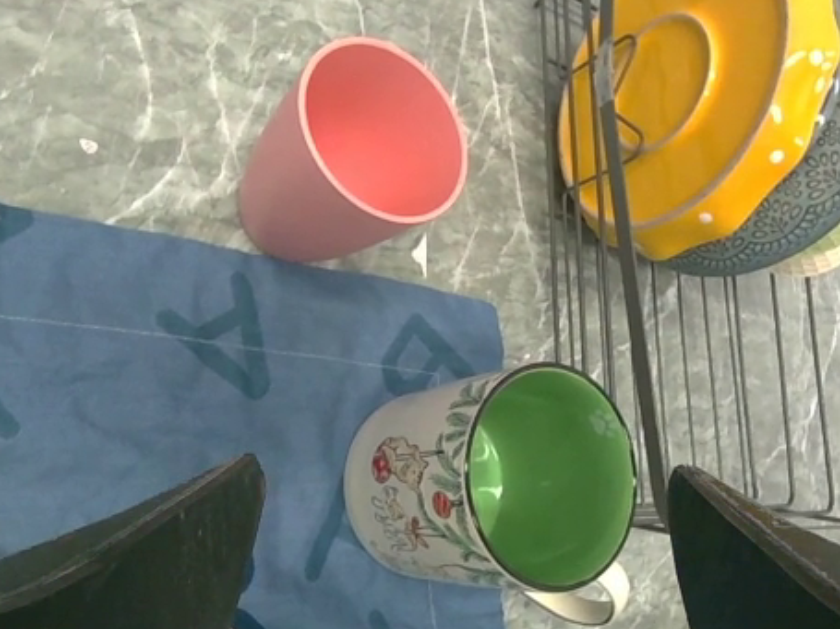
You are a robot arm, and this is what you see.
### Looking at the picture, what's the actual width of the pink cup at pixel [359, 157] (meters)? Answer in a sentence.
The true width of the pink cup at pixel [359, 157] is 0.075m.

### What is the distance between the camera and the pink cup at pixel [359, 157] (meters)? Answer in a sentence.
In this image, the depth of the pink cup at pixel [359, 157] is roughly 0.358m.

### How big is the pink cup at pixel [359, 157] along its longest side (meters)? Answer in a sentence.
The longest side of the pink cup at pixel [359, 157] is approximately 0.108m.

